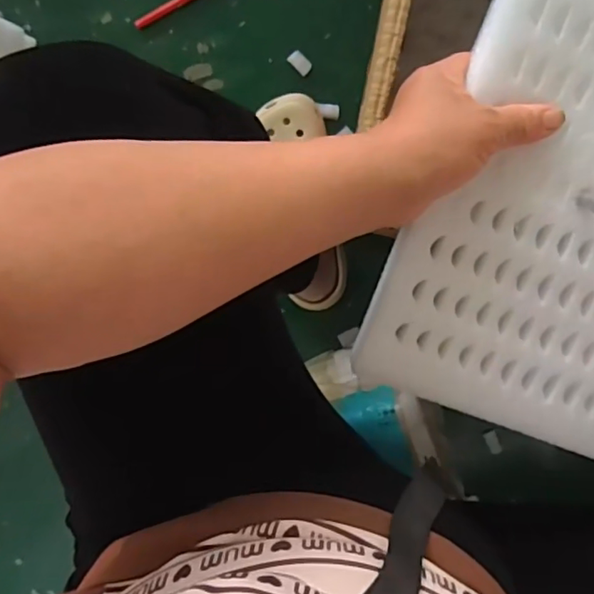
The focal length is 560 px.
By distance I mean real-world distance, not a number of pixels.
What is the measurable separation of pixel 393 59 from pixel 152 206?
0.694 ft

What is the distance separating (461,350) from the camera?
36.8 cm

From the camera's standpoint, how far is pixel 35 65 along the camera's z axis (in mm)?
311

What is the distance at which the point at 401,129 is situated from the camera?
0.921 ft

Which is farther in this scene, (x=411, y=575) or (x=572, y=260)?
(x=572, y=260)

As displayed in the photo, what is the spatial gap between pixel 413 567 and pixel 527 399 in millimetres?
134

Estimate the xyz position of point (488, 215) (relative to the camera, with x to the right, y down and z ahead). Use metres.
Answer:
(0.121, -0.052, 0.343)

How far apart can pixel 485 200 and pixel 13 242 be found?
10.29 inches

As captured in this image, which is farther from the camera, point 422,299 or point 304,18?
point 304,18

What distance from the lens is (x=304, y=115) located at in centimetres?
62.6

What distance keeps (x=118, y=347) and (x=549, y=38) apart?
290 mm

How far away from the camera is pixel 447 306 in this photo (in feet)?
1.188

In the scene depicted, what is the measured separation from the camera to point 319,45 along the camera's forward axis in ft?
2.126

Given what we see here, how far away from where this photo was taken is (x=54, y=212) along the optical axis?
0.206 meters

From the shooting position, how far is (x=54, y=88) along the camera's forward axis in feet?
1.084

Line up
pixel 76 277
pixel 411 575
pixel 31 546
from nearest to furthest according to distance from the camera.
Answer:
pixel 76 277
pixel 411 575
pixel 31 546

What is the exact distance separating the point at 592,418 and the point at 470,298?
116mm

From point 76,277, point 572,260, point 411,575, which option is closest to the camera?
point 76,277

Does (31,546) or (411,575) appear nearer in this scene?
(411,575)

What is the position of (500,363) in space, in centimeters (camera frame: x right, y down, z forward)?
(13.4, 4.3, 36.7)

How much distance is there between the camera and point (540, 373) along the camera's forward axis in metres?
0.365

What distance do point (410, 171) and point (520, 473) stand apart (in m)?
0.576

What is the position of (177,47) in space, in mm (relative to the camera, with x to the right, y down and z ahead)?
(-144, -303, 659)
